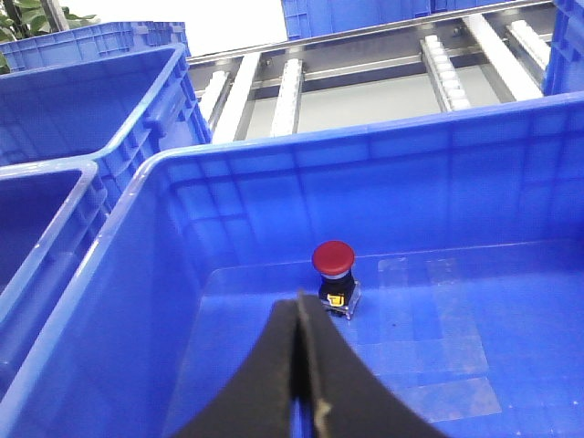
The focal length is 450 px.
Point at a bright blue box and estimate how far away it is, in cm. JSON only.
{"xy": [457, 207], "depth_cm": 44.1}
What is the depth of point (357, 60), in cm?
102.6
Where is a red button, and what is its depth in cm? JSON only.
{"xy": [333, 257], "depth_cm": 40.6}
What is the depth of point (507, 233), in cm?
45.8
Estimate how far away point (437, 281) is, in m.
0.46
